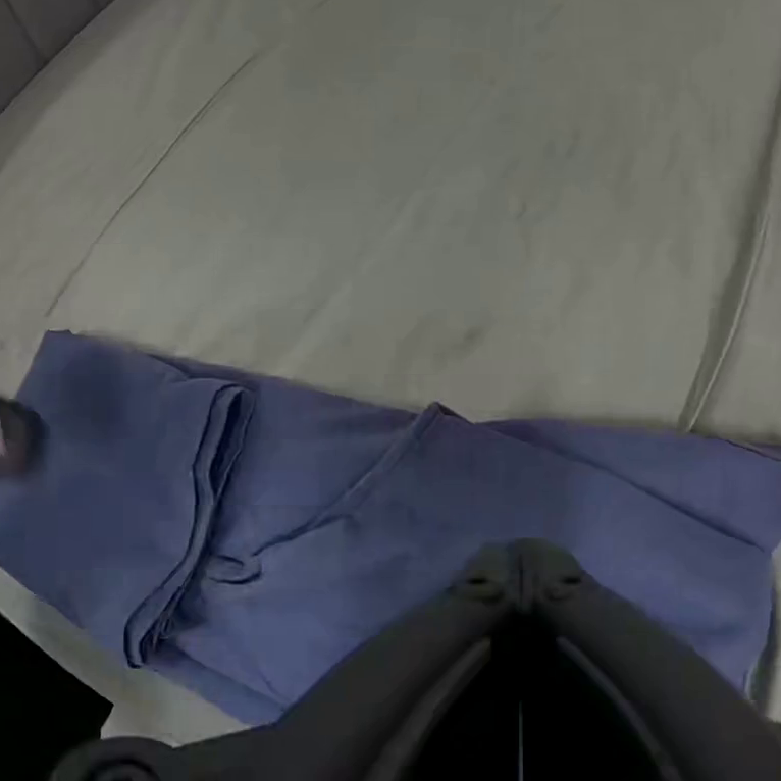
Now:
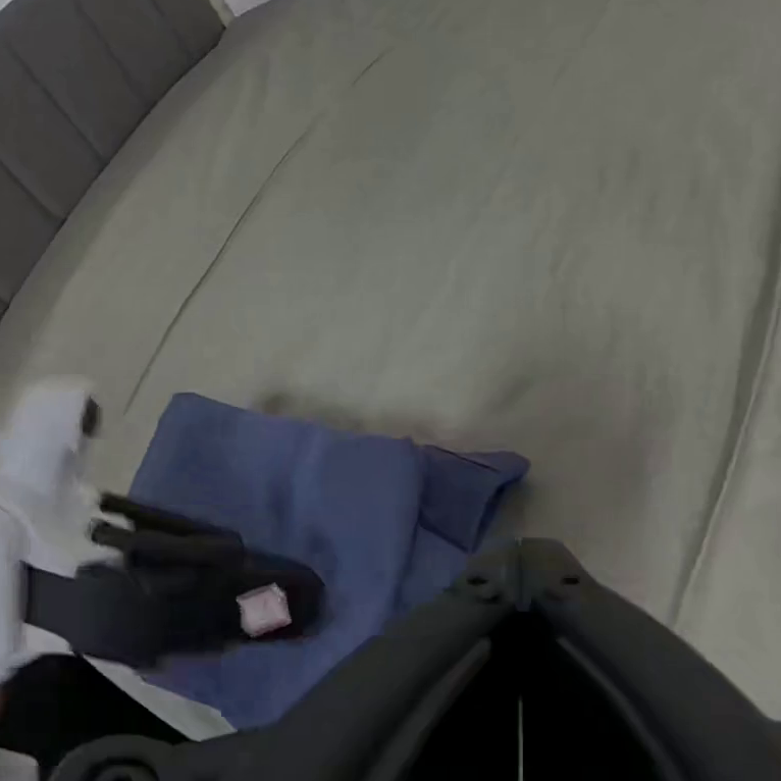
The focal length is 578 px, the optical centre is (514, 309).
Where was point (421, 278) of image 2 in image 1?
[374, 211]
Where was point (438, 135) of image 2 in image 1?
[405, 68]
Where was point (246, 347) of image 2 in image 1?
[175, 266]
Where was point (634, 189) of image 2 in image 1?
[608, 149]
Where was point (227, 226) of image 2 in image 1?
[167, 138]
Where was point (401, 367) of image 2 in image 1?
[344, 302]
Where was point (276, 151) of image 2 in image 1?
[228, 66]
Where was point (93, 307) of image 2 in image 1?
[13, 212]
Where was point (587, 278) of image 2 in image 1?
[553, 232]
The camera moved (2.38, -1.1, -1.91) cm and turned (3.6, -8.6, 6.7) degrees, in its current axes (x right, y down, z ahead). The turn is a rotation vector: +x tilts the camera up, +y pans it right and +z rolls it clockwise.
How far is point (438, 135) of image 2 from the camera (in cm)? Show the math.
Same point in image 1: (405, 68)
Lens distortion: too large to triangulate
Depth by eye ≈ 50.1 cm
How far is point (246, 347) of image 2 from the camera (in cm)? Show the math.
Same point in image 1: (175, 266)
Lens distortion: too large to triangulate
Depth by eye ≈ 42.2 cm
